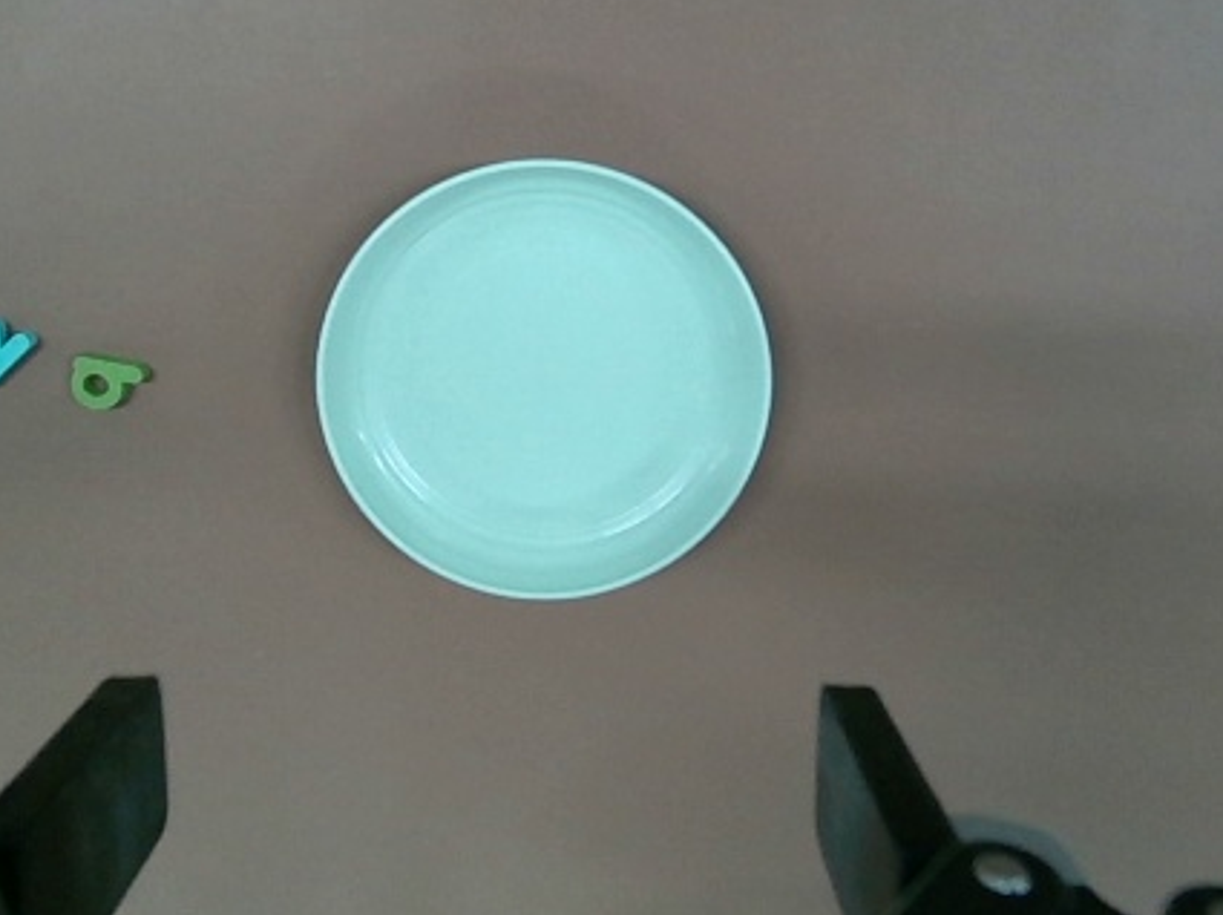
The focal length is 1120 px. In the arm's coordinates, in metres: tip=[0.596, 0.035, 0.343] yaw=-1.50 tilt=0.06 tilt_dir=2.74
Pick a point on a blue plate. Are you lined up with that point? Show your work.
Blue plate: at (545, 355)
Spot straight below the gripper: (562, 309)
Error right in the image: about -0.008 m
Error up in the image: about -0.022 m
Image right, in the arm's axes = (cos(yaw), sin(yaw)) = (cos(-1.50), sin(-1.50)) = (0.071, -0.997)
Image up, in the arm's axes = (-sin(yaw), cos(yaw)) = (0.997, 0.071)
Move = error right * image right + error up * image up = -0.008 * (0.071, -0.997) + (-0.022) * (0.997, 0.071) = (-0.023, 0.006) m
Target = tip + move = (0.596, 0.035) + (-0.023, 0.006) = (0.573, 0.041) m
Length of the move = sqrt((-0.023)^2 + 0.006^2) = 0.024 m
Lined up (within 0.02 m)? 0.024 >= 0.02, so no
